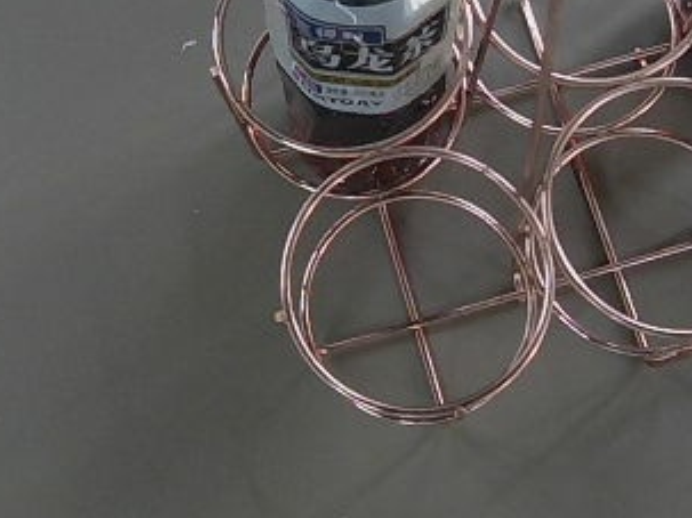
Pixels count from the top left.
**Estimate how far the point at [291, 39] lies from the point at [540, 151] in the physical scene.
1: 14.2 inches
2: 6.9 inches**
2

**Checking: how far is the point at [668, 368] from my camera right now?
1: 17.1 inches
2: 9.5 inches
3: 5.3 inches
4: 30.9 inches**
1

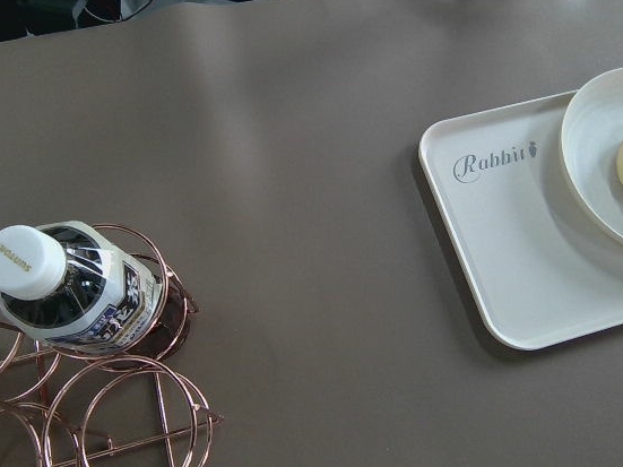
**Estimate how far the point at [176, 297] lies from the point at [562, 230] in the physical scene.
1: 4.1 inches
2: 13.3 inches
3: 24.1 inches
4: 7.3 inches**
2

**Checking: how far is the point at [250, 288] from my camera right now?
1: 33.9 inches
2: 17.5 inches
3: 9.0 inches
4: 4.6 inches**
2

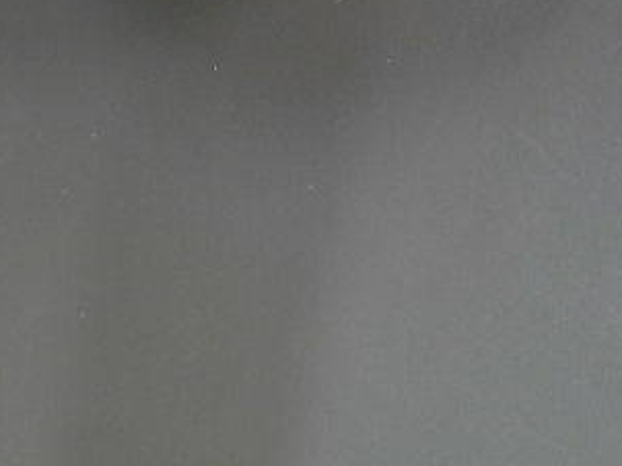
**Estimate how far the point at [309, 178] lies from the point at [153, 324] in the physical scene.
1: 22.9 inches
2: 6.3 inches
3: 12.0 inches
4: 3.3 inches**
4

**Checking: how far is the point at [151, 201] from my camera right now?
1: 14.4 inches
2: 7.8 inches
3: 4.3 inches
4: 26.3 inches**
1

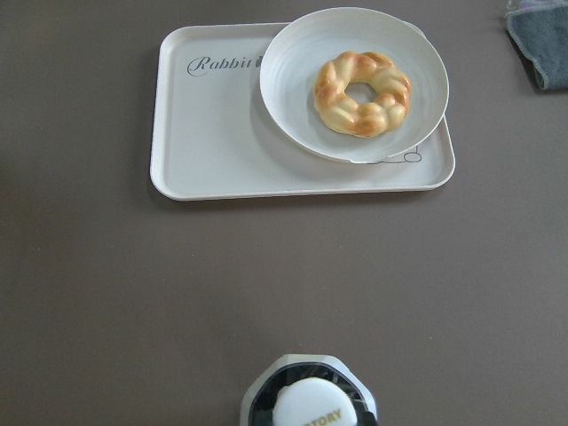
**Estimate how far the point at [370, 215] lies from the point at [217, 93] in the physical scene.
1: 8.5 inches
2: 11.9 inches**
1

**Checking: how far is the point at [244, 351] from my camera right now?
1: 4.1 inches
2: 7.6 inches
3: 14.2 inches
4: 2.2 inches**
3

